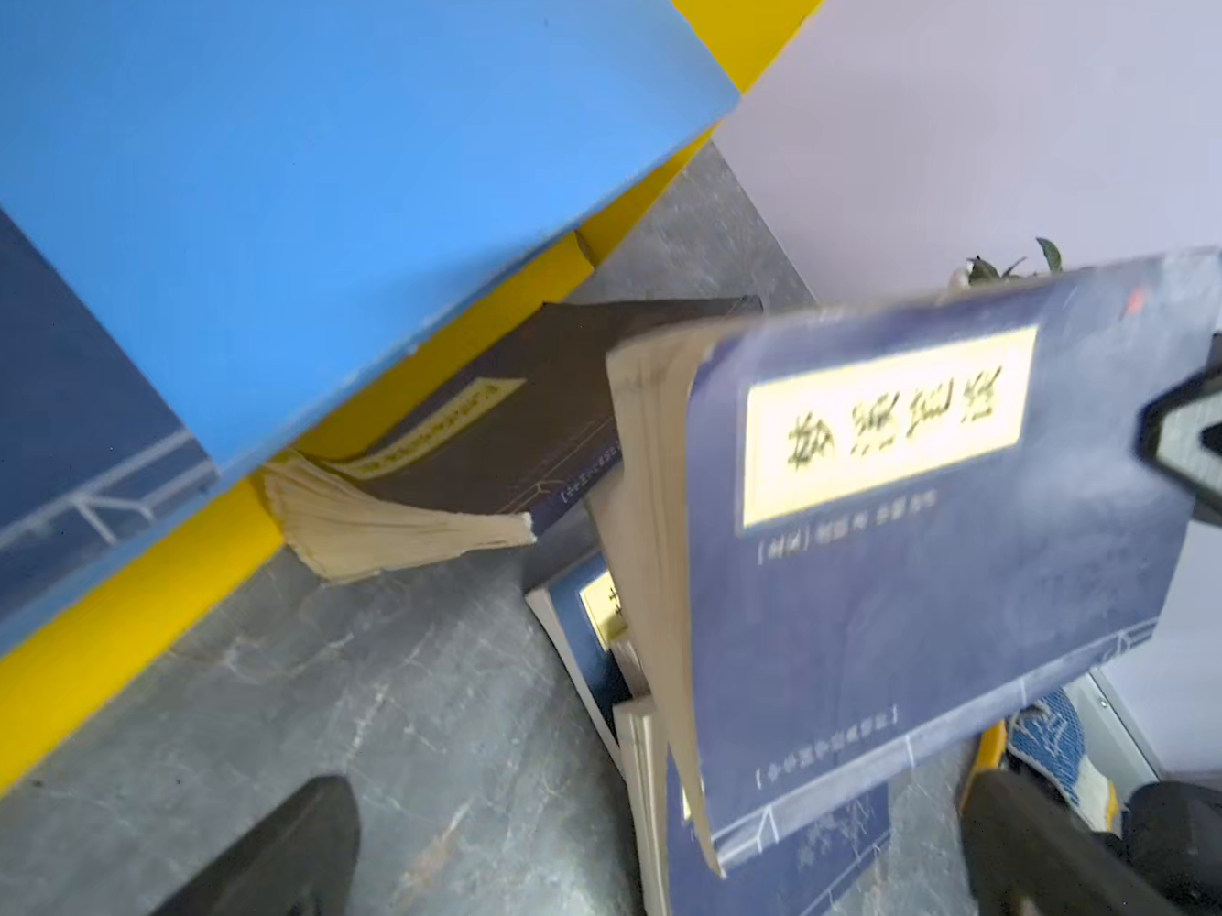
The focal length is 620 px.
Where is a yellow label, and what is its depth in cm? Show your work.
Position in the image: (848, 429)
Opposite edges: (868, 360), (905, 478)
Span in pixels = sqrt((905 - 868)^2 + (478 - 360)^2) = 124 px
Physical span: about 2.9 cm
Distance from the camera = focal length * physical span / span in pixels = 620 * 2.9 / 124 = 14.5 cm
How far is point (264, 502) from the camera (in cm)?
23.4
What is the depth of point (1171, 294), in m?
0.181
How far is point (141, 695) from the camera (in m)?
0.201
